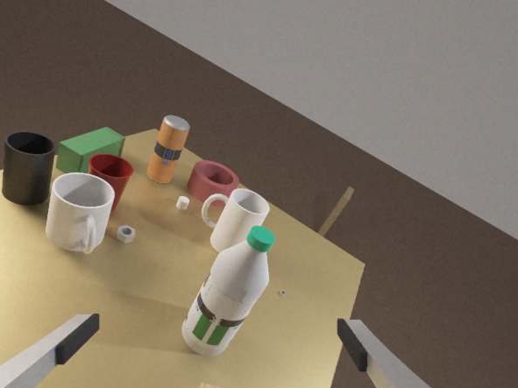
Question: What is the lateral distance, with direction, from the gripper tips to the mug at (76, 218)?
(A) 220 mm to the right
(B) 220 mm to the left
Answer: (B)

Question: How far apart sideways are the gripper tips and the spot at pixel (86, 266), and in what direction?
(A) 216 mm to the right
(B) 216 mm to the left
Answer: (B)

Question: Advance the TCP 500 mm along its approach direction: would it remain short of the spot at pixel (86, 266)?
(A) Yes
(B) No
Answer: (B)

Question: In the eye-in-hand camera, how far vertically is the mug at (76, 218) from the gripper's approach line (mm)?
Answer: 3 mm up.

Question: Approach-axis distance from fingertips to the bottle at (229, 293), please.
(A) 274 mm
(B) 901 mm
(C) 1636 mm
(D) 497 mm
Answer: (A)

